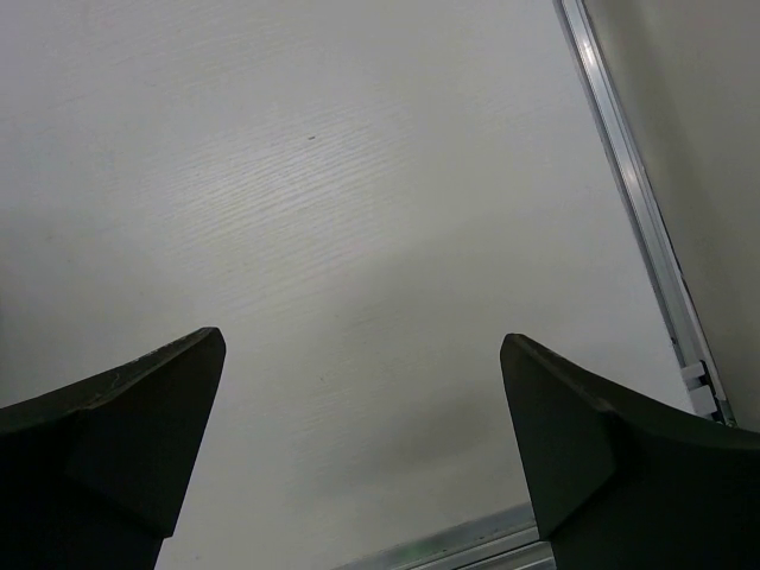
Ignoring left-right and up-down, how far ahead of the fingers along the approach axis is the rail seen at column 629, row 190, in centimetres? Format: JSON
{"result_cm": 20.4}
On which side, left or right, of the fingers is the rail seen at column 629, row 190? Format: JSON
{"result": "right"}
